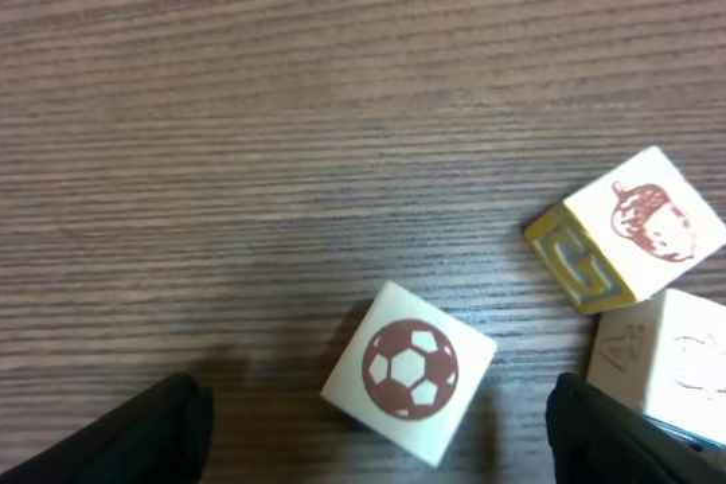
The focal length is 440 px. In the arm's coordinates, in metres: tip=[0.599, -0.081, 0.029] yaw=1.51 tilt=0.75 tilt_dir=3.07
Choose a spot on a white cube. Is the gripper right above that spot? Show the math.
White cube: pixel (693, 370)
Where the gripper would land: (359, 396)
Offset right in the picture ≈ 0.074 m
Offset up in the picture ≈ 0.005 m
Picture right, in the arm's axes = (cos(yaw), sin(yaw)) = (cos(1.51), sin(1.51)) = (0.061, 0.998)
Picture up, in the arm's axes = (-sin(yaw), cos(yaw)) = (-0.998, 0.061)
Move = offset right × picture right + offset up × picture up = 0.074 × (0.061, 0.998) + 0.005 × (-0.998, 0.061) = (0.000, 0.074) m
Target = tip + move = (0.599, -0.081) + (0.000, 0.074) = (0.599, -0.007) m
Length of the move = √(0.000² + 0.074²) = 0.074 m
Lined up (within 0.02 m)? 0.074 ≥ 0.02, so no
